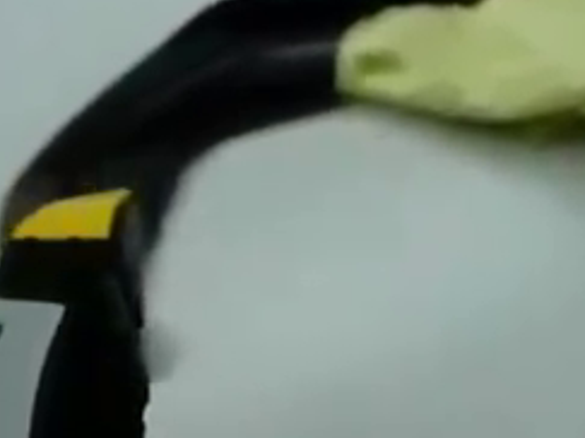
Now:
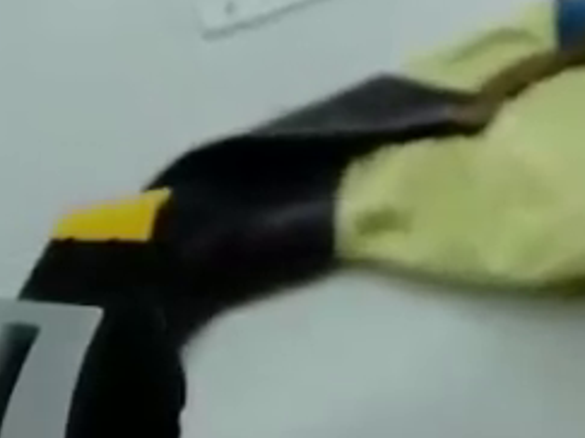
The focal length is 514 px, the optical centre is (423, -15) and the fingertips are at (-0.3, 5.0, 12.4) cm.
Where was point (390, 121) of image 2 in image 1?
out of view
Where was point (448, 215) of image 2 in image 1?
[439, 61]
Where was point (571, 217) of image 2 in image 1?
[548, 68]
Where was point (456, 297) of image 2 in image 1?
[440, 130]
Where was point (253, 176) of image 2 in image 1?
[267, 23]
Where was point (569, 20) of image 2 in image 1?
out of view
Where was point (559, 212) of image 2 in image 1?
[538, 64]
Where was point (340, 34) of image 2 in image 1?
out of view
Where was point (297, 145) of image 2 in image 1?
out of view
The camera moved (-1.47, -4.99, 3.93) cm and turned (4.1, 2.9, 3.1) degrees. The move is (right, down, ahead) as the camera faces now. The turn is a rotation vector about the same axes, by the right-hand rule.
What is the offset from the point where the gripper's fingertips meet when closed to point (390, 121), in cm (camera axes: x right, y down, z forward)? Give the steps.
Same point in image 1: out of view, so can't triangulate
Depth by eye ~ 27.1 cm
Right of the camera ~ -1.8 cm
Down from the camera ~ 7.4 cm
Offset = (right, down, depth) - fingertips = (-1.8, 7.4, 27.1) - (-0.3, 5.0, 12.4) = (-1.5, 2.4, 14.7) cm
Would closing now pinch that exact spot? no
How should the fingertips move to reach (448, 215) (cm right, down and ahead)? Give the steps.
Same point in image 1: (439, 61)
Lens distortion: too large to triangulate
Depth by eye ~ 22.8 cm
Right of the camera ~ 1.2 cm
Down from the camera ~ 11.0 cm
Offset = (right, down, depth) - fingertips = (1.2, 11.0, 22.8) - (-0.3, 5.0, 12.4) = (1.5, 6.0, 10.4) cm
Would closing now pinch that exact spot? no
